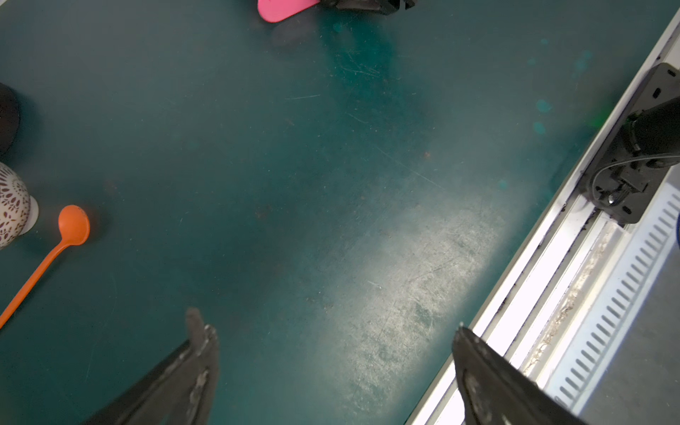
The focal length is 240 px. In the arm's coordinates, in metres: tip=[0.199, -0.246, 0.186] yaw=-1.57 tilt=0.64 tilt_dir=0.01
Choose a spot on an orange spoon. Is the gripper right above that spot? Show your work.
Orange spoon: pixel (74, 223)
Going straight down, the gripper lands at: (337, 282)
Offset right in the image ≈ -0.292 m
Offset up in the image ≈ 0.060 m
Image right, in the arm's axes = (cos(yaw), sin(yaw)) = (cos(-1.57), sin(-1.57)) = (0.001, -1.000)
Image up, in the arm's axes = (-sin(yaw), cos(yaw)) = (1.000, 0.001)
Move = offset right × image right + offset up × image up = -0.292 × (0.001, -1.000) + 0.060 × (1.000, 0.001) = (0.060, 0.292) m
Goal = tip + move = (0.199, -0.246) + (0.060, 0.292) = (0.259, 0.046) m
Distance to move = √(0.060² + 0.292²) = 0.298 m
Lined up (within 0.02 m)? 0.298 ≥ 0.02, so no
